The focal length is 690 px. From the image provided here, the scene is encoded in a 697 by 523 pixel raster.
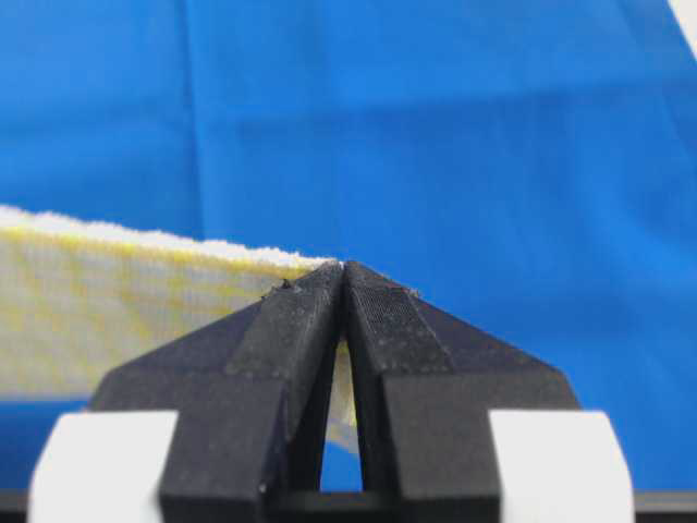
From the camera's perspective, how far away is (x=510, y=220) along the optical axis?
362mm

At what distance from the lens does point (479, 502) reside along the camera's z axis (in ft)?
0.238

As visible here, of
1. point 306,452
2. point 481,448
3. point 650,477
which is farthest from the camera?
point 650,477

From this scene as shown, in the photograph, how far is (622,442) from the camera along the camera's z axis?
0.315 m

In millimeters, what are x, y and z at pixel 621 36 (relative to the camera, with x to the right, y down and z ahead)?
(174, -134, 420)

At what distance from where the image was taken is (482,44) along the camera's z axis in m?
0.411

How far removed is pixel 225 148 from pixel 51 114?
96 millimetres

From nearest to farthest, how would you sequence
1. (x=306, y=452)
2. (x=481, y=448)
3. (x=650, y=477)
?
(x=481, y=448) → (x=306, y=452) → (x=650, y=477)

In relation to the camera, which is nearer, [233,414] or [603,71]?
[233,414]

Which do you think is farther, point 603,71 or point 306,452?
point 603,71

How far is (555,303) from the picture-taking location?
0.344m

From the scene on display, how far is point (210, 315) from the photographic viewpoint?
0.172 metres

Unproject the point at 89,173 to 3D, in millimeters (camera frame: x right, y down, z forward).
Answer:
(-127, -43, 357)

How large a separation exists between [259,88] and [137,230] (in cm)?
10.7

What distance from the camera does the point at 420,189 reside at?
36.6 cm

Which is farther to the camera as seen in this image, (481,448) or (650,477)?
(650,477)

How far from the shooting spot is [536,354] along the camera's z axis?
33.1 cm

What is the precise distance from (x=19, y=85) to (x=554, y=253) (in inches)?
11.86

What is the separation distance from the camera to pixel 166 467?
0.074m

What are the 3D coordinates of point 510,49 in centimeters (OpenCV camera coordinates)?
(10.3, -12.3, 41.0)

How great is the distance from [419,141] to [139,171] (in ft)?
0.493

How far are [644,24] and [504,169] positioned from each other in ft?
0.481

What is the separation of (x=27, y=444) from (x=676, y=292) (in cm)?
31.6
